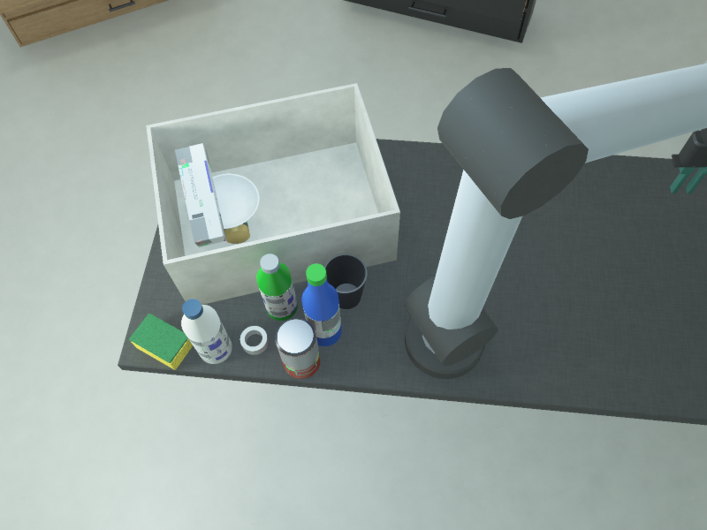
Which has the lower depth value, the bottle at [277, 288] or the surface at [351, 140]? -> The bottle at [277, 288].
What's the straight distance from the surface at [419, 352] over to the bottle at [277, 288] in m? -> 0.27 metres.
The surface at [256, 168] closer than the sponge at [161, 341]? (Y/N) -> N.
